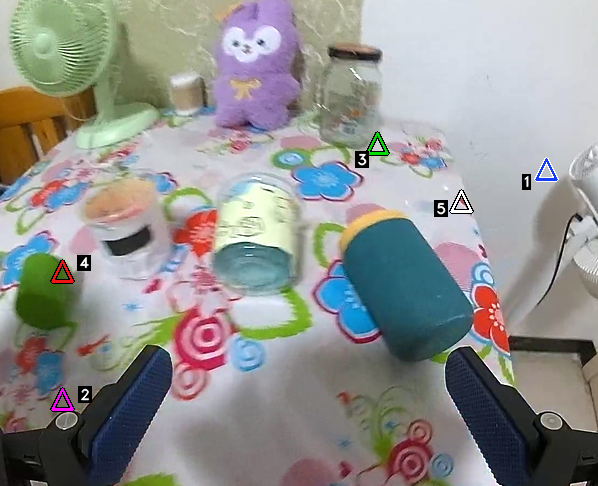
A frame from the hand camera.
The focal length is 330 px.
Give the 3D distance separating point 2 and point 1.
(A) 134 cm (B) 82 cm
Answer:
B
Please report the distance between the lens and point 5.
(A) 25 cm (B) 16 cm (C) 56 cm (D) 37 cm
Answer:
D
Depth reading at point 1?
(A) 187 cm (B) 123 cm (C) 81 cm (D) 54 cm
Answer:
D
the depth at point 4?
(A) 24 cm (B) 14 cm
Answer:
A
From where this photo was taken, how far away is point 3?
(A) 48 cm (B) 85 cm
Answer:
A
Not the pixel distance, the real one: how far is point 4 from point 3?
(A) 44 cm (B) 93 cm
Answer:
A
